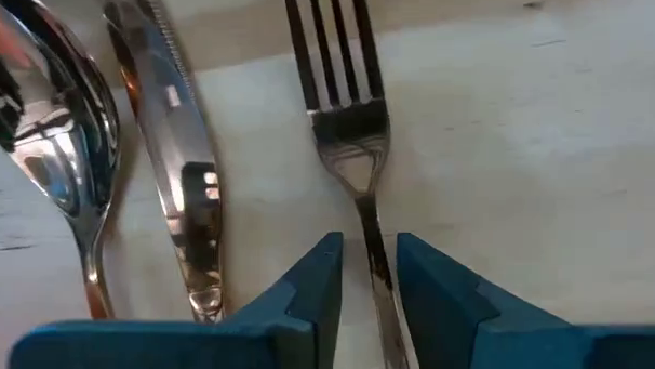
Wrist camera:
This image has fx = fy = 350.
### Find a fork and give the pixel.
x=338, y=107

### What's the distance to the spoon at x=52, y=129 from the camera position in centimetres? Reply in plain English.
The camera is 10 cm from the spoon at x=52, y=129.

### Looking at this photo, what's the depth of the knife at x=177, y=173 in centimetres? Reply in plain English.
The camera is 11 cm from the knife at x=177, y=173.

